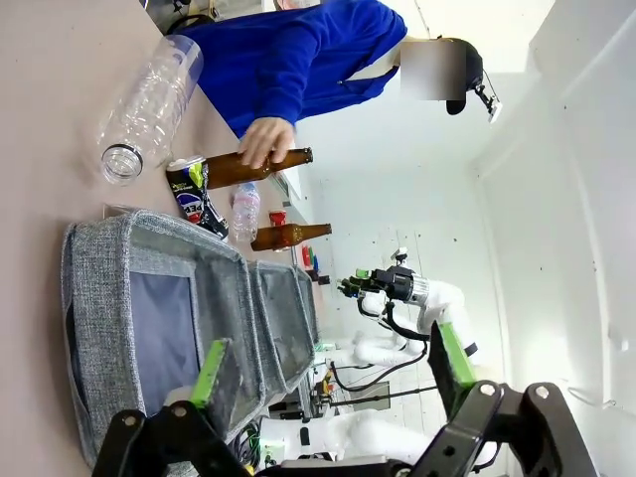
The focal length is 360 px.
- What distance is the black can at (196, 194) from the camera at?
a) 0.472 meters
b) 0.229 meters
c) 0.054 meters
d) 0.111 meters
- a
- distance camera pixel (35, 98)
a) 0.212 meters
b) 0.383 meters
- a
- How far do you reckon the black can at (196, 194) is from pixel (464, 181)?
a) 3.545 meters
b) 9.105 meters
c) 5.681 meters
d) 14.592 meters
- a
- How far away from the viewer does pixel (464, 181) sit?
a) 2.227 meters
b) 3.528 meters
- b
- Need depth of pixel (45, 227) from the camera.
a) 0.106 meters
b) 0.226 meters
c) 0.155 meters
d) 0.330 meters
- b
- What's farther from the viewpoint: pixel (141, 83) or pixel (448, 278)?
a) pixel (141, 83)
b) pixel (448, 278)
- b
- From the camera's point of view, is pixel (130, 186) more than 0.9 meters away?
a) No
b) Yes
- a
- Could you tell me how far apart pixel (448, 278) and pixel (141, 83) really are?
a) 3.499 meters
b) 2.275 meters
- a
